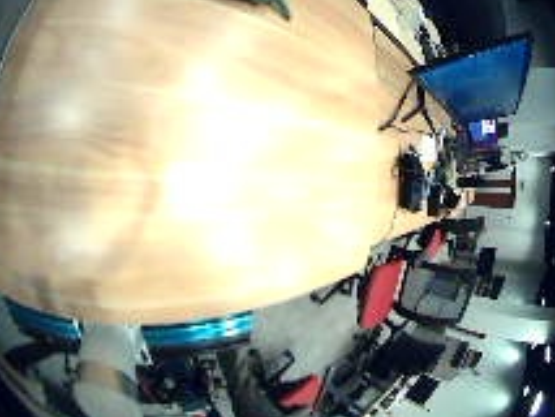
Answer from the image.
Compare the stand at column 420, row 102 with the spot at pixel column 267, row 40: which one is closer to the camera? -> the spot at pixel column 267, row 40
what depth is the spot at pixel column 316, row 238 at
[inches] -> ~14.6 inches
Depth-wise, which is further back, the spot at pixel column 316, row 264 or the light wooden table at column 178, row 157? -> the spot at pixel column 316, row 264
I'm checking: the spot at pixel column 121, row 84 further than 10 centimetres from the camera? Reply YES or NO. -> YES
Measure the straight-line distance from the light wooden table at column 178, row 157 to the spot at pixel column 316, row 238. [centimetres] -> ~27.3 centimetres
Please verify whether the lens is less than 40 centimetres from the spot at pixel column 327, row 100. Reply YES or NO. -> YES
